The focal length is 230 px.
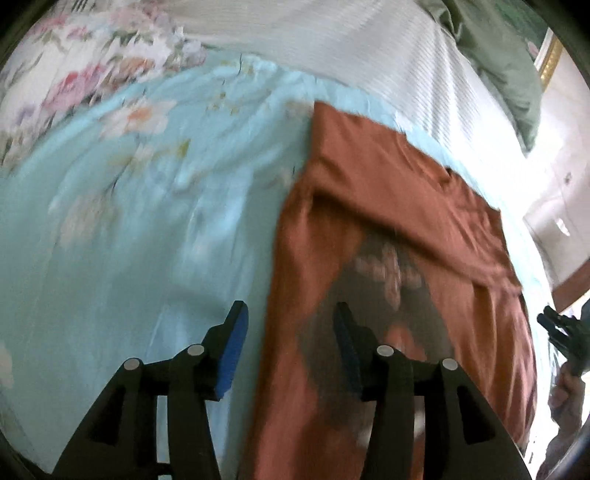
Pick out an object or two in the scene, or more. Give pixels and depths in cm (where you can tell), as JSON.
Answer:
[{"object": "rust-orange shirt", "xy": [387, 207], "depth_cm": 20.7}, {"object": "white striped sheet", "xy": [350, 55]}, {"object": "light blue floral bedspread", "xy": [148, 222], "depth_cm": 14.4}, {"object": "green pillow", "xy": [498, 55]}]

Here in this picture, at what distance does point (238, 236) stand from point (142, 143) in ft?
0.497

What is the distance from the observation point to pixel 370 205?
0.198m

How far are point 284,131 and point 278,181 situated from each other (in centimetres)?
9.4

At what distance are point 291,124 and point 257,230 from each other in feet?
0.596

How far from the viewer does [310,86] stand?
1.124 ft

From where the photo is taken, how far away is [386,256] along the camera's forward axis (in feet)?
0.647

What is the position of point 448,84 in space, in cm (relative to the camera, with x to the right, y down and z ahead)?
(36.9, -38.3, 32.9)

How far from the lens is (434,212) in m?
0.274

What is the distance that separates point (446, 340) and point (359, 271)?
0.394 feet

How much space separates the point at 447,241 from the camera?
0.249 m

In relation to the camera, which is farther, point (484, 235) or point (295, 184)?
point (484, 235)

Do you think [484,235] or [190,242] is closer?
[190,242]

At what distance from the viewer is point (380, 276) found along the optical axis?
0.595 ft

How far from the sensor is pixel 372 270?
0.597ft

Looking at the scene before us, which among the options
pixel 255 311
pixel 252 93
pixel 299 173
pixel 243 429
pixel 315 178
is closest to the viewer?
pixel 243 429

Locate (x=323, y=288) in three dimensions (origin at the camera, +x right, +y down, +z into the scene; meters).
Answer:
(0.023, 0.028, 0.157)

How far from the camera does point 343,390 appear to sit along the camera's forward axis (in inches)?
4.74
